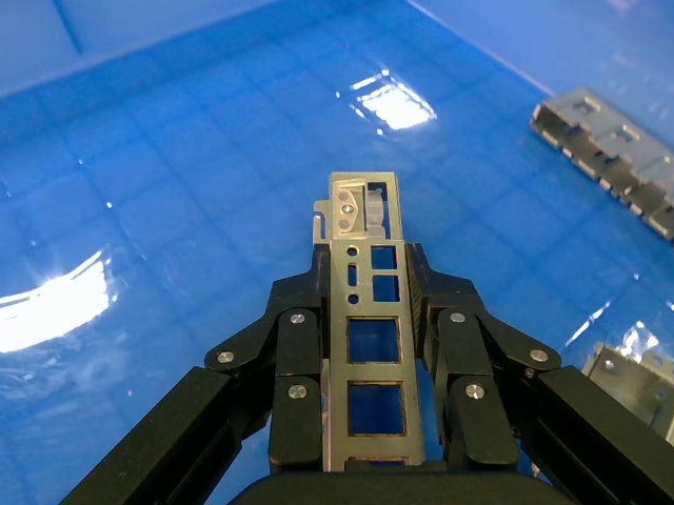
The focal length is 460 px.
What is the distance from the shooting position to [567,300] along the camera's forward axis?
204mm

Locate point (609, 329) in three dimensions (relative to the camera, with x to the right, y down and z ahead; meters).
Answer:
(0.118, 0.034, 0.196)

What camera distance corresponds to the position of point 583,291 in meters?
0.207

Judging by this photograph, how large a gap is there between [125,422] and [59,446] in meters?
0.024

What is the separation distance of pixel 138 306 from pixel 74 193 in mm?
78

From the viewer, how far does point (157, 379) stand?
0.182 m

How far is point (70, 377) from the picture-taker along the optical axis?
181 mm

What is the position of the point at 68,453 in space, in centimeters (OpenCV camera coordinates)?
(-9.8, 7.4, 16.6)

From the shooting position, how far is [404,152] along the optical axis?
0.828ft

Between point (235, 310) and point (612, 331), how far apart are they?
163 millimetres

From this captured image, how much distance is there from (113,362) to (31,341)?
3.7 centimetres

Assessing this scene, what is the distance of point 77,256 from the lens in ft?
0.694

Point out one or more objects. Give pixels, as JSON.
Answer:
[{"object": "grid", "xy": [104, 210]}]

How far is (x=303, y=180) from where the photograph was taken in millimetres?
240

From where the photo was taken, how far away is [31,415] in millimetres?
173
